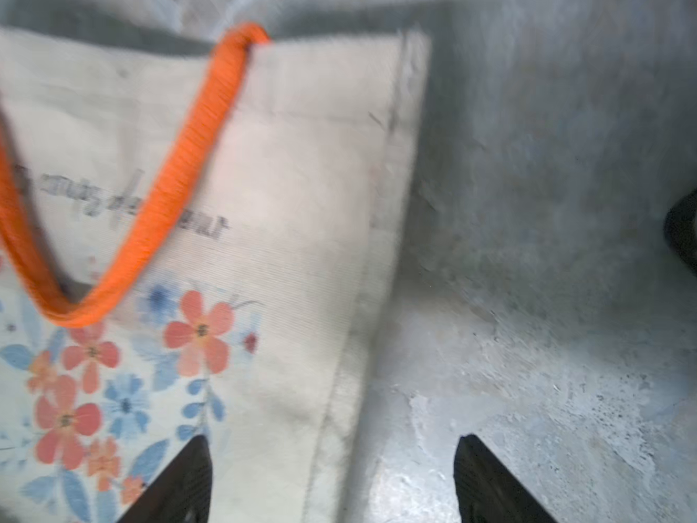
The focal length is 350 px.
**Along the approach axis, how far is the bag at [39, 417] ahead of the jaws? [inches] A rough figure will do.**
3 inches

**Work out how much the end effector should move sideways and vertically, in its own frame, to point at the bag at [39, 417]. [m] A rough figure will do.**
left 0.16 metres and down 0.08 metres

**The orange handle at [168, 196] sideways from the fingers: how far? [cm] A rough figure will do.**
left 7 centimetres

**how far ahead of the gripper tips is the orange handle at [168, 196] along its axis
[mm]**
90 millimetres

